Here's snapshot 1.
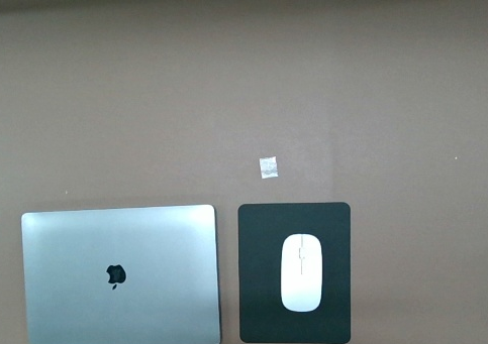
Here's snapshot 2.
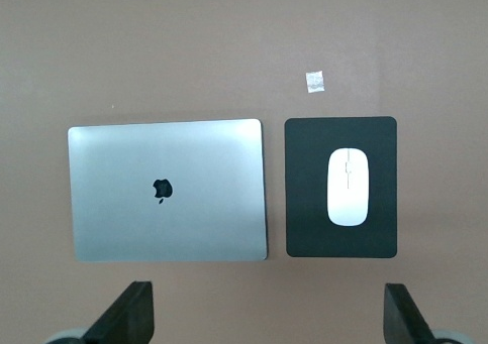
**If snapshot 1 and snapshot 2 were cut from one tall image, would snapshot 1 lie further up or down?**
up

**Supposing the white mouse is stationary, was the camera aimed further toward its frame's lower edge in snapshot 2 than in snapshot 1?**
yes

